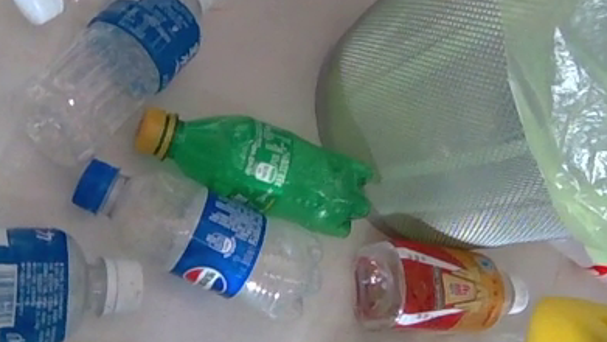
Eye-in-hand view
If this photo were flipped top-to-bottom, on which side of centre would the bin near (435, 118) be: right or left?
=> right
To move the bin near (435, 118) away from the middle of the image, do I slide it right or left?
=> right
